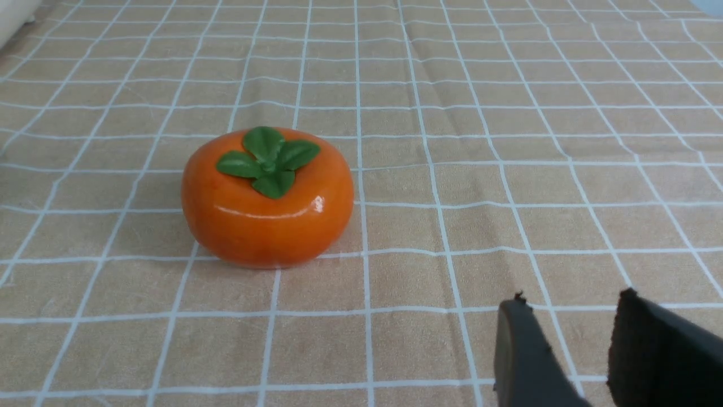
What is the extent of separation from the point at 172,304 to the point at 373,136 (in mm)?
188

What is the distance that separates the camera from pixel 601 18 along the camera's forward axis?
54.8cm

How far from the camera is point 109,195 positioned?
1.078 ft

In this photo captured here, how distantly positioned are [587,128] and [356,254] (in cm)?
21.9

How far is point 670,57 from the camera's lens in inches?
19.01

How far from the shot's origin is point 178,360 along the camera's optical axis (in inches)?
9.60

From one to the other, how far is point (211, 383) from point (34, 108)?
300mm

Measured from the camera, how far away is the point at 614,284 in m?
0.28

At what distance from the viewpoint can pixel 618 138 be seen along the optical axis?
386mm

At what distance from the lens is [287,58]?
47.2 centimetres

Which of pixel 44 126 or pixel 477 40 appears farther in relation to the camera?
pixel 477 40

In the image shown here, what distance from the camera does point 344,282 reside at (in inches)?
11.04

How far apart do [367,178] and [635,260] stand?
0.560 ft

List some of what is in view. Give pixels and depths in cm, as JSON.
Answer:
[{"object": "persimmon", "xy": [265, 204], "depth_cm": 24.8}]

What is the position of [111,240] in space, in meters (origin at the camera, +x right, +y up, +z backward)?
(-0.152, -0.016, -0.300)

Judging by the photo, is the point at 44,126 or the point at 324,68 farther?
the point at 324,68

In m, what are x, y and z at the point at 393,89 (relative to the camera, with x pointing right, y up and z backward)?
(0.018, 0.105, -0.436)

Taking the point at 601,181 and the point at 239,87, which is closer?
the point at 601,181
